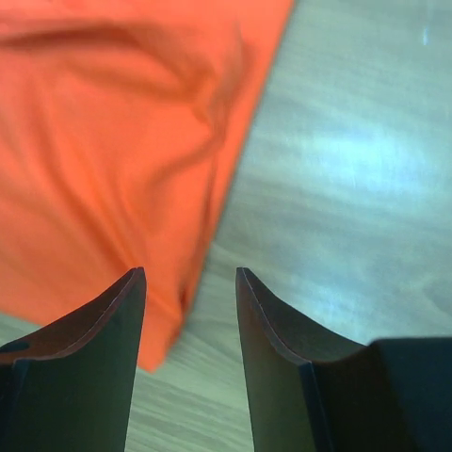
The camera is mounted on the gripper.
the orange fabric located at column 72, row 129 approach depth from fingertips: 0.094 metres
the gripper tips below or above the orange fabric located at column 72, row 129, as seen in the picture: Below
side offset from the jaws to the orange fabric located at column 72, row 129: Left 0.067 metres
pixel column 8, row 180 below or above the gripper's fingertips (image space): Above
